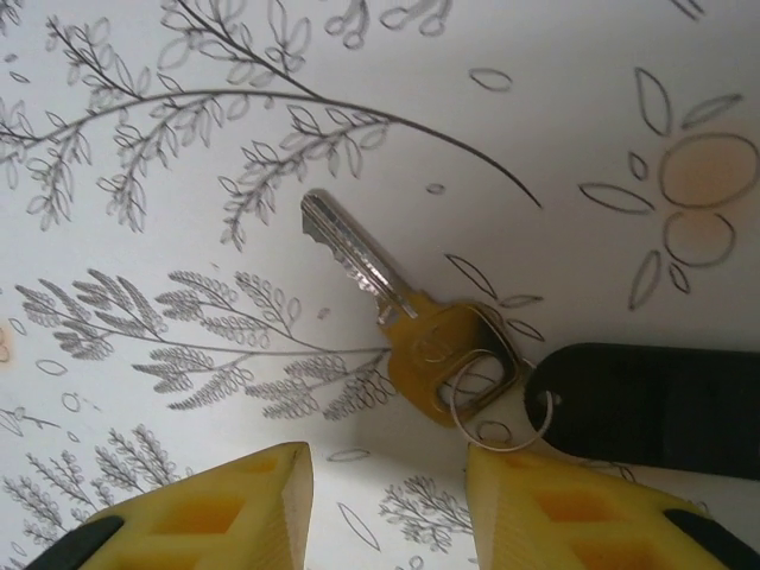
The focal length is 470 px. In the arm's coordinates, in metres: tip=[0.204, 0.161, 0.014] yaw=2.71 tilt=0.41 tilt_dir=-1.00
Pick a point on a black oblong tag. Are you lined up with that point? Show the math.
Black oblong tag: pixel (656, 406)
Where the gripper would land: (397, 447)
Gap right in the picture ≈ 0.047 m
Gap up in the picture ≈ 0.018 m
Picture right, in the arm's axes = (cos(yaw), sin(yaw)) = (cos(2.71), sin(2.71)) = (-0.908, 0.418)
Picture up, in the arm's axes = (-sin(yaw), cos(yaw)) = (-0.418, -0.908)
Move = gap right × picture right + gap up × picture up = 0.047 × (-0.908, 0.418) + 0.018 × (-0.418, -0.908) = (-0.050, 0.003) m
Target = tip + move = (0.204, 0.161) + (-0.050, 0.003) = (0.154, 0.164) m
Length of the move = √((-0.050)² + 0.003²) = 0.050 m
Lined up (within 0.02 m)? 0.050 ≥ 0.02, so no
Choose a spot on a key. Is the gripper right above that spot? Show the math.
Key: pixel (439, 339)
Where the gripper would land: (397, 447)
Gap right in the picture ≈ 0.009 m
Gap up in the picture ≈ 0.026 m
Picture right, in the arm's axes = (cos(yaw), sin(yaw)) = (cos(2.71), sin(2.71)) = (-0.908, 0.418)
Picture up, in the arm's axes = (-sin(yaw), cos(yaw)) = (-0.418, -0.908)
Move = gap right × picture right + gap up × picture up = 0.009 × (-0.908, 0.418) + 0.026 × (-0.418, -0.908) = (-0.019, -0.020) m
Target = tip + move = (0.204, 0.161) + (-0.019, -0.020) = (0.185, 0.141) m
Length of the move = √((-0.019)² + (-0.020)²) = 0.028 m
Lined up (within 0.02 m)? 0.028 ≥ 0.02, so no
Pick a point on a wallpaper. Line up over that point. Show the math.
Wallpaper: pixel (548, 159)
Where the gripper would land: (397, 447)
Gap right in the picture ≈ 0.027 m
Gap up in the picture ≈ 0.059 m
Picture right, in the arm's axes = (cos(yaw), sin(yaw)) = (cos(2.71), sin(2.71)) = (-0.908, 0.418)
Picture up, in the arm's axes = (-sin(yaw), cos(yaw)) = (-0.418, -0.908)
Move = gap right × picture right + gap up × picture up = 0.027 × (-0.908, 0.418) + 0.059 × (-0.418, -0.908) = (-0.049, -0.042) m
Target = tip + move = (0.204, 0.161) + (-0.049, -0.042) = (0.155, 0.119) m
Length of the move = √((-0.049)² + (-0.042)²) = 0.065 m
Lined up before the move (within 0.02 m)? 0.065 ≥ 0.02, so no
